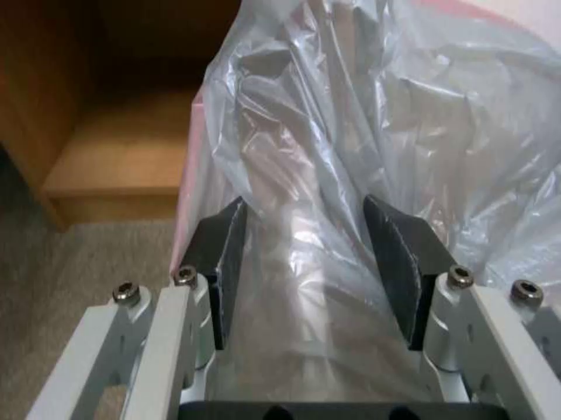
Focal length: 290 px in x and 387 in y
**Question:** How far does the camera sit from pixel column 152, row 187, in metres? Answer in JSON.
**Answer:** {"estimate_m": 0.402}

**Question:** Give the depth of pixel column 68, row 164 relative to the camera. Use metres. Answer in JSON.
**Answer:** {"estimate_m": 0.415}

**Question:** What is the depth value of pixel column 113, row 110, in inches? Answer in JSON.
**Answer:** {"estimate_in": 19.0}

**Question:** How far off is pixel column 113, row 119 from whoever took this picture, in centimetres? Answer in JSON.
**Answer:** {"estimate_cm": 47.1}

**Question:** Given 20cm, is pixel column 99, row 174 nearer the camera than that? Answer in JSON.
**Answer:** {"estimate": false}

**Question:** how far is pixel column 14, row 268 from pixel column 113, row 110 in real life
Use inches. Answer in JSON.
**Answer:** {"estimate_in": 8.9}

